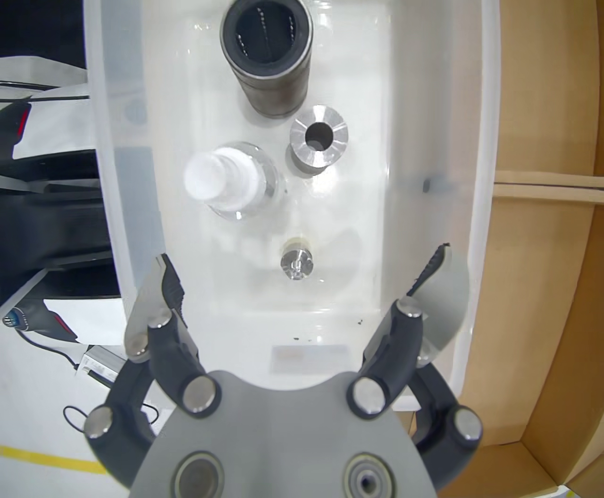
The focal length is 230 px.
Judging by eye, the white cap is 7.2 centimetres from the camera.
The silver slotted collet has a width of 3.9 centimetres.
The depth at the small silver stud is 17.6 centimetres.
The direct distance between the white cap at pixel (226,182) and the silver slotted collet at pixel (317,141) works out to 10.7 centimetres.
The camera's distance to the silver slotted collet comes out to 15.8 centimetres.
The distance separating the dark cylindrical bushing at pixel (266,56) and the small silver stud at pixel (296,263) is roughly 15.0 centimetres.
